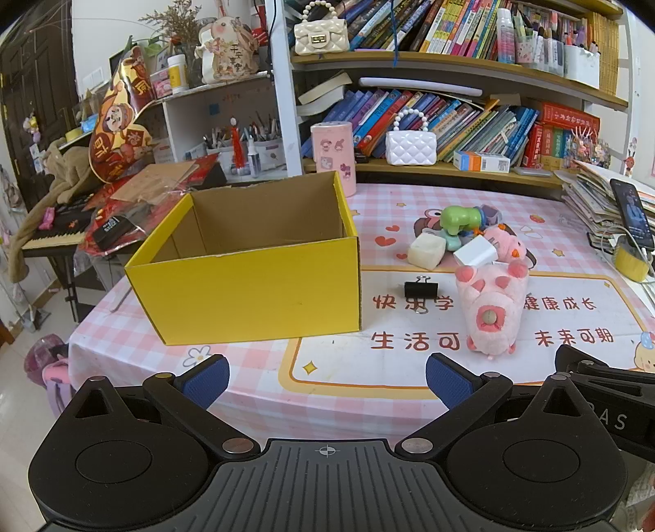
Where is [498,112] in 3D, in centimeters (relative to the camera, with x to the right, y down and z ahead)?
(44.1, -44.3, 61.8)

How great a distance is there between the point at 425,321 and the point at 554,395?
273 mm

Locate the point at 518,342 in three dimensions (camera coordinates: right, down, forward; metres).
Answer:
(0.217, 0.069, 0.298)

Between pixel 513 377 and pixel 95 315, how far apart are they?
0.586 m

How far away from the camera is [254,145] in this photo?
2.636 feet

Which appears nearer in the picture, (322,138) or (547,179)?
(322,138)

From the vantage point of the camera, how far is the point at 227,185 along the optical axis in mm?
856

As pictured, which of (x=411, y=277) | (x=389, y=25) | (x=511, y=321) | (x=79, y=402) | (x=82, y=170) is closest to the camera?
(x=79, y=402)

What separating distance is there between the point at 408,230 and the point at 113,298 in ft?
1.727

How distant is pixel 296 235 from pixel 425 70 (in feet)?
1.899

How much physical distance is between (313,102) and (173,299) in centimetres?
61.4

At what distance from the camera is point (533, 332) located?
0.305 meters

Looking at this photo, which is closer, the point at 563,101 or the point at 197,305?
the point at 197,305

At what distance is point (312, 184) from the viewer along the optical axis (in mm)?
453

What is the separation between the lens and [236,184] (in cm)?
86.2

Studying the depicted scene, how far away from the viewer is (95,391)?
7.2cm

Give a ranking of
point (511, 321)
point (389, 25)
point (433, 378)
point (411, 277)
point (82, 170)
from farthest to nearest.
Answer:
point (82, 170) → point (389, 25) → point (411, 277) → point (511, 321) → point (433, 378)

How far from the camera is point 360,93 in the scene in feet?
2.208

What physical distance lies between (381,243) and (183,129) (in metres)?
0.797

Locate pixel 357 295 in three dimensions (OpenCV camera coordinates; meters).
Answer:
(0.029, 0.013, 0.307)

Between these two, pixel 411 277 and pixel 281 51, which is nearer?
pixel 411 277

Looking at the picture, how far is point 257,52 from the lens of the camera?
0.625 m

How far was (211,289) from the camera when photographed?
289 mm
